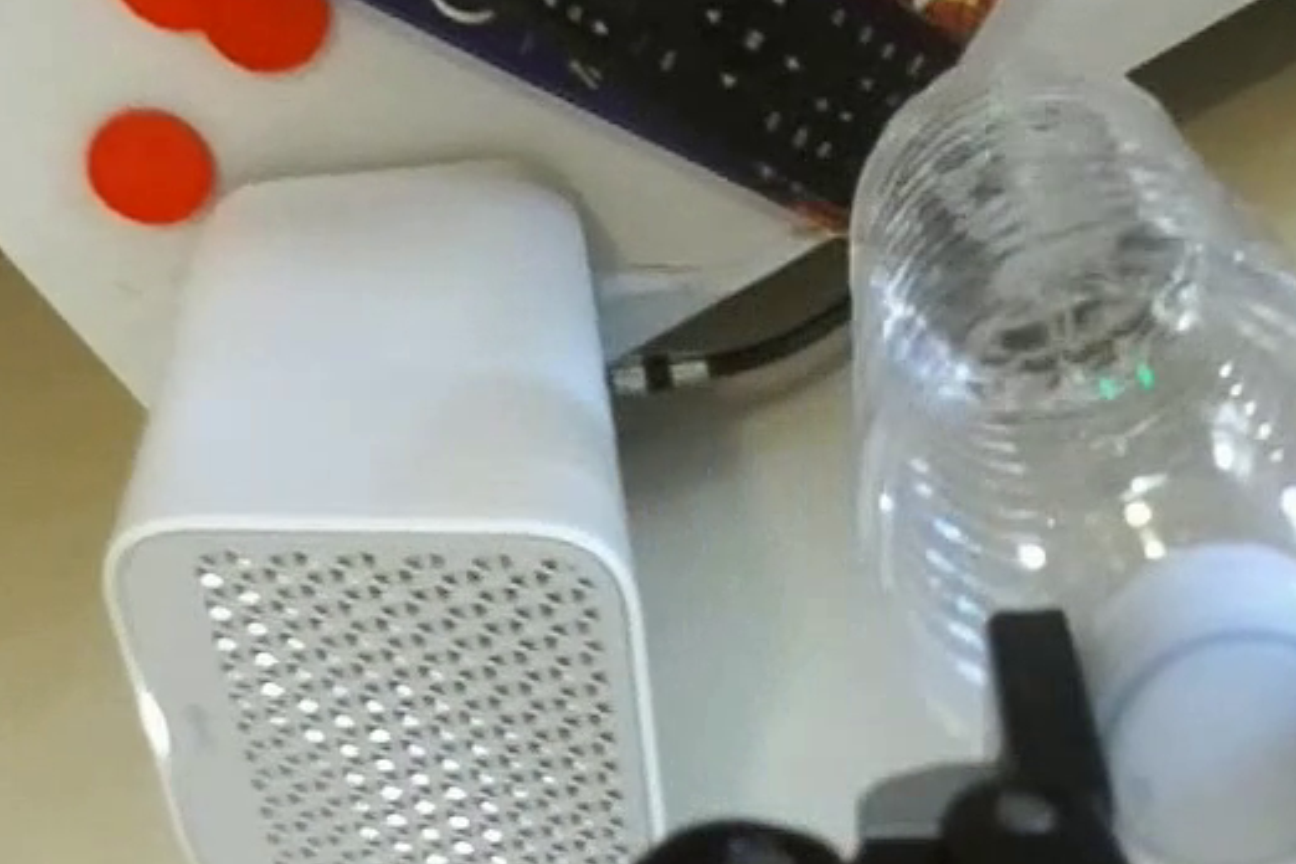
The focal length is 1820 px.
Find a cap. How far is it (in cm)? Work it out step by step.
Location: (1235, 688)
Endpoints: (1200, 546), (1271, 861)
Size in pixels = √((1271 − 1200)² + (861 − 546)²) = 323 px
Real size ≈ 2.9 cm
Depth = focal length × real size / size in pixels = 1820 × 2.9 / 323 = 16.3 cm
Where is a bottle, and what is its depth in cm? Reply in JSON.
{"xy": [1145, 458], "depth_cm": 19.5}
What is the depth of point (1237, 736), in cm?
16.2
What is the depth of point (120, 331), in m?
0.53
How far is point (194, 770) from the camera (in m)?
0.38
